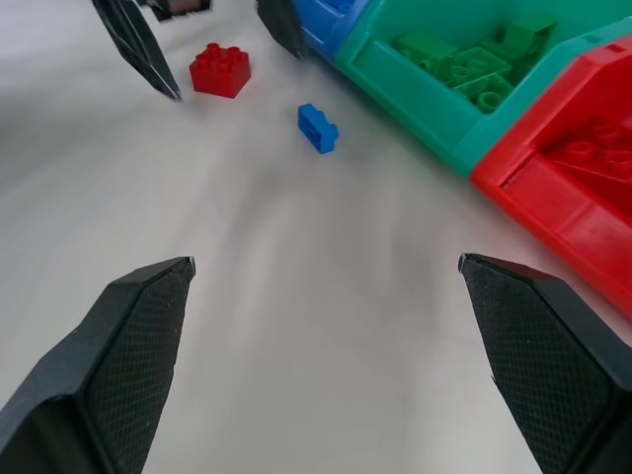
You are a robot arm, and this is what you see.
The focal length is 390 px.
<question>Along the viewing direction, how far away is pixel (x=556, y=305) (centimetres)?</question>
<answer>6.8 centimetres from the camera.</answer>
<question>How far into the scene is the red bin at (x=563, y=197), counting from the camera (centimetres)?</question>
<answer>Somewhere near 16.4 centimetres.</answer>
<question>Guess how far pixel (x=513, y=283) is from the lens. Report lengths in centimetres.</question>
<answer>Depth: 7.9 centimetres.</answer>
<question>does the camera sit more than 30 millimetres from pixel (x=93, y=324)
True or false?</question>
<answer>True</answer>
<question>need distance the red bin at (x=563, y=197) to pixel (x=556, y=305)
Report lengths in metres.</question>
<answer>Around 0.118 metres, point to point.</answer>
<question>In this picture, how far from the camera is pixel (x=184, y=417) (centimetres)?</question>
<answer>Close to 14.1 centimetres.</answer>
